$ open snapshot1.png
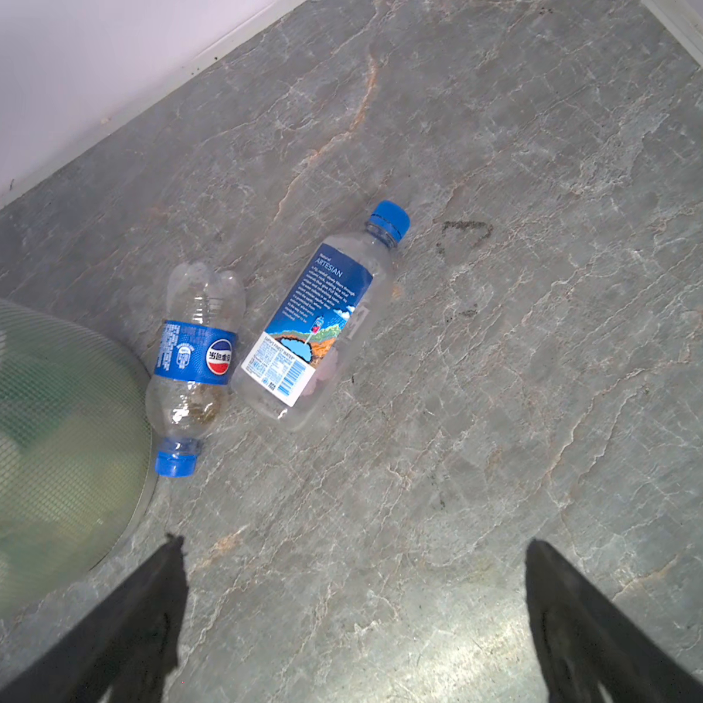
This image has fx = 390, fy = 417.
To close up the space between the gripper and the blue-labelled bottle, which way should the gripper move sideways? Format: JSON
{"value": "left"}
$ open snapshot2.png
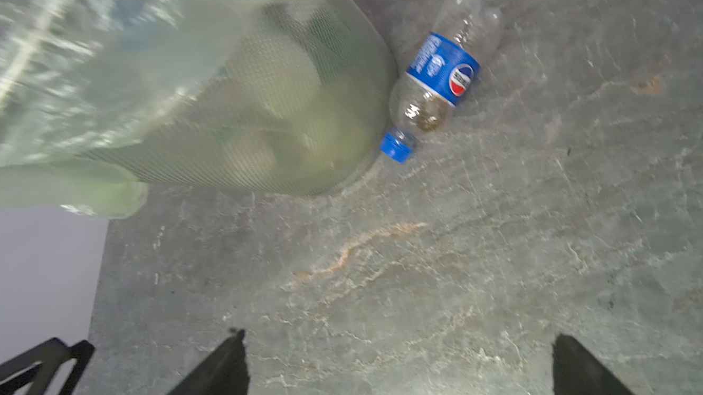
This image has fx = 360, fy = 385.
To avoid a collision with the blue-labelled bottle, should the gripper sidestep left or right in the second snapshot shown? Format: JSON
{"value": "left"}
